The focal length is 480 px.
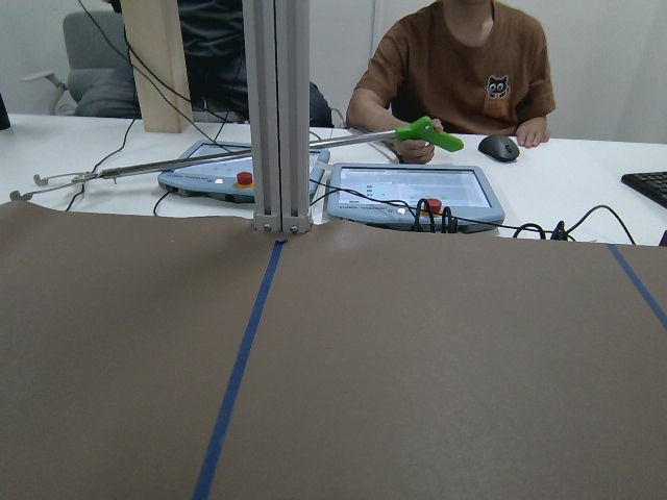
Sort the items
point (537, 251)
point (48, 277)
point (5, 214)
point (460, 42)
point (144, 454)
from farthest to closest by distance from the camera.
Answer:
1. point (460, 42)
2. point (5, 214)
3. point (537, 251)
4. point (48, 277)
5. point (144, 454)

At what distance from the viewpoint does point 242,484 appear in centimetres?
31.7

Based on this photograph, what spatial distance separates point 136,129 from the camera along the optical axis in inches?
46.97

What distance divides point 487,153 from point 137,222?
80.6 cm

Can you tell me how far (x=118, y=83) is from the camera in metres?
1.34

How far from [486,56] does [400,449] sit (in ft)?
4.01

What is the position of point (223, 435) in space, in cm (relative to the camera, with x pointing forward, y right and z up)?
(34.8, -8.0, -13.6)

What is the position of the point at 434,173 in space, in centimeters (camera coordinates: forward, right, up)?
(95.2, 19.6, 14.8)

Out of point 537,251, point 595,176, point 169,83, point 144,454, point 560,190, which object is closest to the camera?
point 144,454

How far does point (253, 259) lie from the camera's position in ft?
1.77

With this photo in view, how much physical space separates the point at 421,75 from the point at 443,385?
43.57 inches

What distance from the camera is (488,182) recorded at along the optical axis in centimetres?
90.0

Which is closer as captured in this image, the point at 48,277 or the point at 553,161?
the point at 48,277

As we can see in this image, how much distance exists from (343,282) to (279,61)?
23.3 centimetres

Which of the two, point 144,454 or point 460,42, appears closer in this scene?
point 144,454

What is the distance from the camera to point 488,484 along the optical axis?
1.056 feet

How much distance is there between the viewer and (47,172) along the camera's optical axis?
3.161 ft

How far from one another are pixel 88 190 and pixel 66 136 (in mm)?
334

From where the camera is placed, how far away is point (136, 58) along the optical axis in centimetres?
109.1

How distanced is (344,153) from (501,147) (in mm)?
355

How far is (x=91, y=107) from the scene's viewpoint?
1291mm

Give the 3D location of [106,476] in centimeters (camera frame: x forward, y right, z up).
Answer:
(31.9, -15.1, -15.2)

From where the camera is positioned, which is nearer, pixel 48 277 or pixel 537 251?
pixel 48 277
